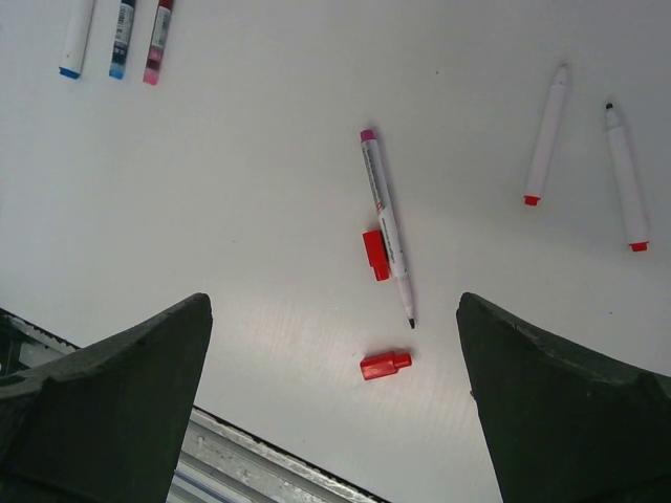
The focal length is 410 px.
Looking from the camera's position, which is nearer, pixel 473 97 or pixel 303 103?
pixel 473 97

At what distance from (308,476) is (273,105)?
0.278 metres

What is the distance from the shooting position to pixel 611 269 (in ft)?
0.786

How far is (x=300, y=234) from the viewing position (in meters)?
0.299

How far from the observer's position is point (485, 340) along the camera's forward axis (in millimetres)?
121

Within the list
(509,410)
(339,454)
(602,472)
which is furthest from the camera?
(339,454)

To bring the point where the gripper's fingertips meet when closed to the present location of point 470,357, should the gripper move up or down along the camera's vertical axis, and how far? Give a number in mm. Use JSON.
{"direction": "down", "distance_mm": 18}

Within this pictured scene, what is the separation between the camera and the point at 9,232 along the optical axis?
0.392 m

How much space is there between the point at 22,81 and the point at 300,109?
11.14 inches

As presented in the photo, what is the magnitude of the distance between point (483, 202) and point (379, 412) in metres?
0.160

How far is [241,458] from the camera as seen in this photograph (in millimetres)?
325

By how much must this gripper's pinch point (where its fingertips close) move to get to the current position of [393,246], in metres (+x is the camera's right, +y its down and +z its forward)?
(0.038, -0.020, 0.122)

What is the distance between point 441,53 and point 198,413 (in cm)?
32.6

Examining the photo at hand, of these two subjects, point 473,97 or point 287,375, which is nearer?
point 473,97

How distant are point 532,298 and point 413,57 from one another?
173 mm

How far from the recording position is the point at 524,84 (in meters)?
0.248

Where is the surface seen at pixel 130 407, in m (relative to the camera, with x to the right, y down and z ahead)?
(-0.047, 0.035, 0.091)

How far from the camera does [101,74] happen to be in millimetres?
347

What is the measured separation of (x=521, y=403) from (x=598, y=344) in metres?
0.185

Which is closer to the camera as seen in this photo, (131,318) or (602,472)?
(602,472)

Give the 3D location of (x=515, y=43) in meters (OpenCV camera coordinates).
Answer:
(0.108, -0.128, 0.249)

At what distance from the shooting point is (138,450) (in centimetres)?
9.5

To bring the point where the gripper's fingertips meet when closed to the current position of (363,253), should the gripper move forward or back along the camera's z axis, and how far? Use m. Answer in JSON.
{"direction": "forward", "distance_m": 0.136}

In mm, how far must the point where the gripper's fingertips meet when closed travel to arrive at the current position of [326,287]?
146

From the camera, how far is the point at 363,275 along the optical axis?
0.939 feet

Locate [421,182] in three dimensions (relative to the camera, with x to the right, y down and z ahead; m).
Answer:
(0.055, -0.045, 0.270)

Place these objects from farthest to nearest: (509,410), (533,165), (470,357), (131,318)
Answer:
(131,318), (533,165), (470,357), (509,410)
